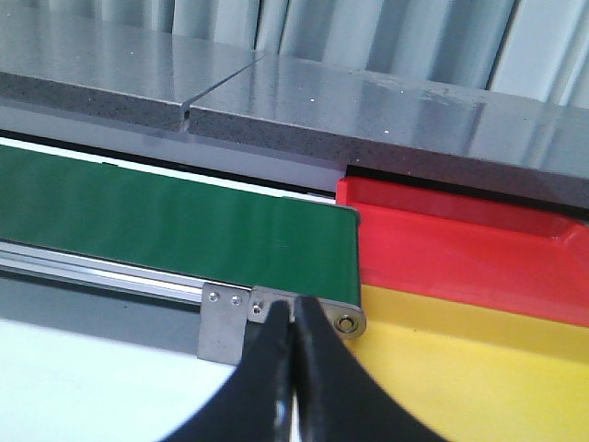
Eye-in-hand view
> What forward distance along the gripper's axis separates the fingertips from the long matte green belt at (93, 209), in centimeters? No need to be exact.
25
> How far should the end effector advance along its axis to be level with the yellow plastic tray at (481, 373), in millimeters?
199
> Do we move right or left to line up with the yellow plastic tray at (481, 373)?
right
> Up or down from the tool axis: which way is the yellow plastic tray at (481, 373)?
down
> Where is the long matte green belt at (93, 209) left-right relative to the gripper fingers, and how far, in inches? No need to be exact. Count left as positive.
+7
